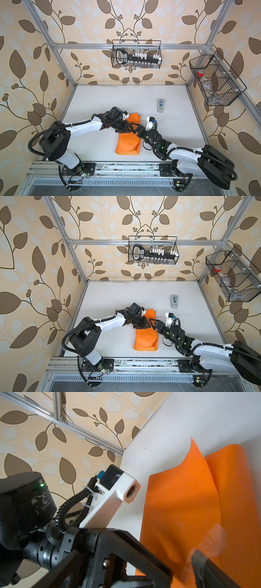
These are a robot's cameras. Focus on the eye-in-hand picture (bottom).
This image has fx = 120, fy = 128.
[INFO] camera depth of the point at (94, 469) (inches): 31.0
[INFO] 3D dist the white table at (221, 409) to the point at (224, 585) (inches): 11.0
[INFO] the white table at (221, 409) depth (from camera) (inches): 8.7
